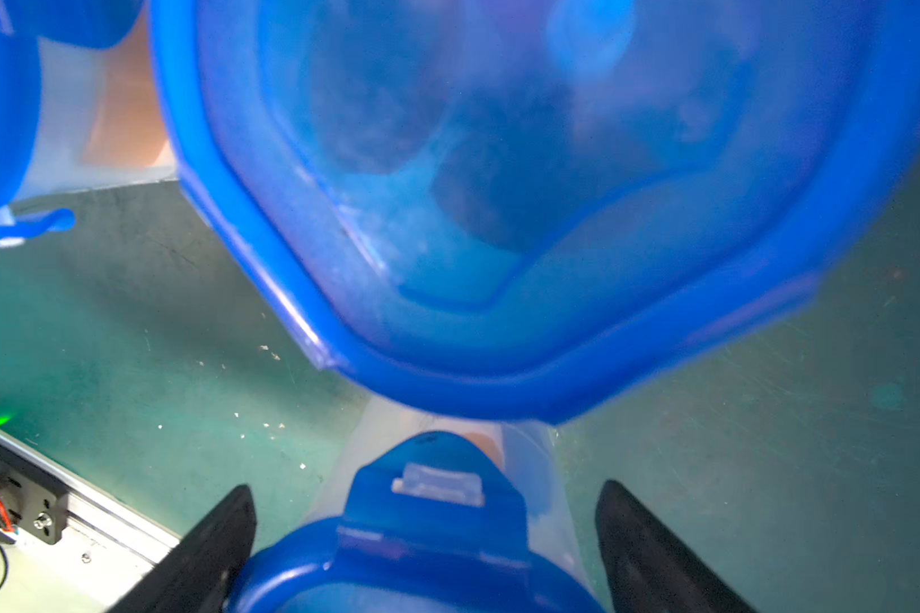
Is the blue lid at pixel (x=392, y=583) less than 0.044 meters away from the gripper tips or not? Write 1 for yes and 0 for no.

1

